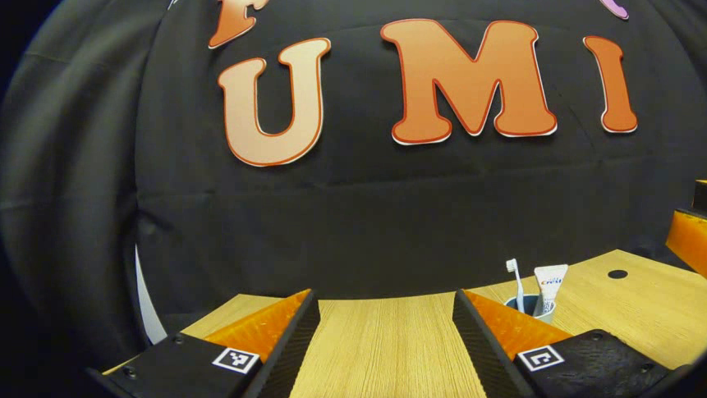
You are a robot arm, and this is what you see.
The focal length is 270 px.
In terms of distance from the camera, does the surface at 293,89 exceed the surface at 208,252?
No
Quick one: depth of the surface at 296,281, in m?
0.662
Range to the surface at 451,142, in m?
0.524
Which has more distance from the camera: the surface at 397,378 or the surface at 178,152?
surface at 178,152
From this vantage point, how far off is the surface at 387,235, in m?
0.591
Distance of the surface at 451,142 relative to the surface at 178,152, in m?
0.744
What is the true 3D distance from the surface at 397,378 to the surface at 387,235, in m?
0.361
